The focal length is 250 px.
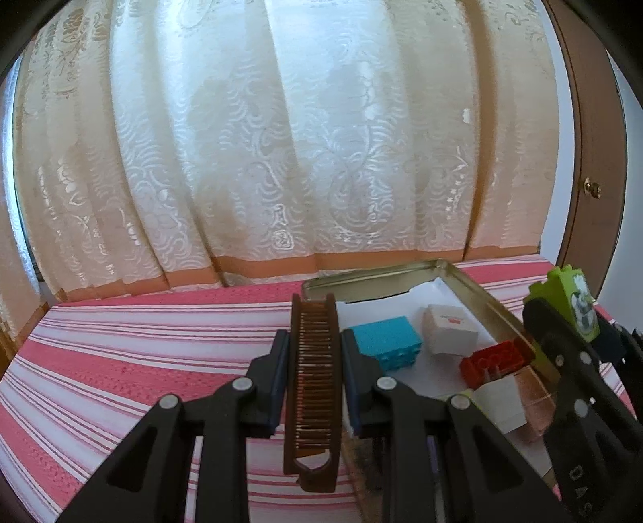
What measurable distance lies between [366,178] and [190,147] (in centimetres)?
25.4

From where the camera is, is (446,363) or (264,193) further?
(264,193)

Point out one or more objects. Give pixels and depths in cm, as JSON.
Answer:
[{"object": "tin", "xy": [462, 282], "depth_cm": 26.5}, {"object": "striped cloth", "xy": [121, 362], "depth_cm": 22.6}, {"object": "brown comb", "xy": [312, 386], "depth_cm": 9.8}]

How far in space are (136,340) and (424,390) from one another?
350mm

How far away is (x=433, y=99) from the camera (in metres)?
0.250

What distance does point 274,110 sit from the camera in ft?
0.772

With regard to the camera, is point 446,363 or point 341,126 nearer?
point 446,363

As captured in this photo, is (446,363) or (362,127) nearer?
(446,363)

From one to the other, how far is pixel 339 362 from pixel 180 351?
0.231m

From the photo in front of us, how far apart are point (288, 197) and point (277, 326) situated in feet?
0.528

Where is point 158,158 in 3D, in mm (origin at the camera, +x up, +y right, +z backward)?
(146, -195, -238)

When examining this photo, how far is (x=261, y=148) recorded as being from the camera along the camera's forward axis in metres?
0.258

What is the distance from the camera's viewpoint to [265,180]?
28.4cm

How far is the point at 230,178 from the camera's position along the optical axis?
291mm

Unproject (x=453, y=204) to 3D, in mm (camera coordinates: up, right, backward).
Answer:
(110, 220, -332)

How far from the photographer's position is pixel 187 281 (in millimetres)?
353

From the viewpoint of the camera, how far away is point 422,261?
0.307m

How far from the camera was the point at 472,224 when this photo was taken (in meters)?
0.359
